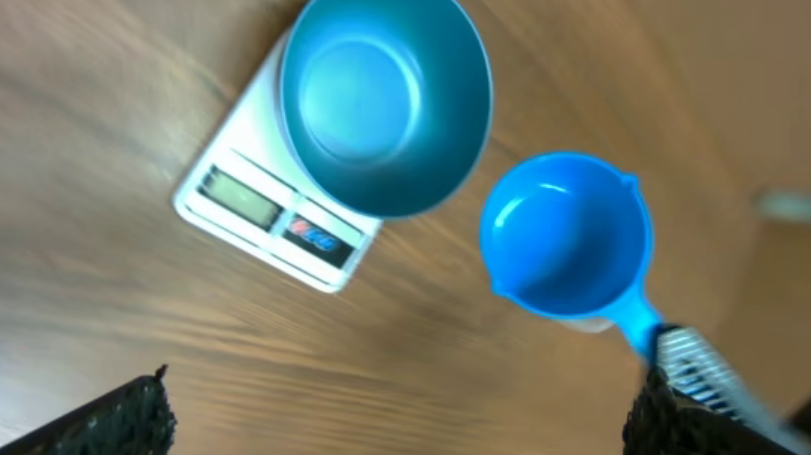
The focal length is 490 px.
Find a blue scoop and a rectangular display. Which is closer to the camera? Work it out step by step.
Blue scoop: at (565, 220), depth ≈ 27.9 cm
Rectangular display: at (220, 188), depth ≈ 36.2 cm
Depths: 27.9 < 36.2
Closer to the camera: blue scoop
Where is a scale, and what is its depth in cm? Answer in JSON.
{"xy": [250, 197], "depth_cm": 37.4}
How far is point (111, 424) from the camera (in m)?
0.078
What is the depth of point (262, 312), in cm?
41.3
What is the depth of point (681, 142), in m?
0.715
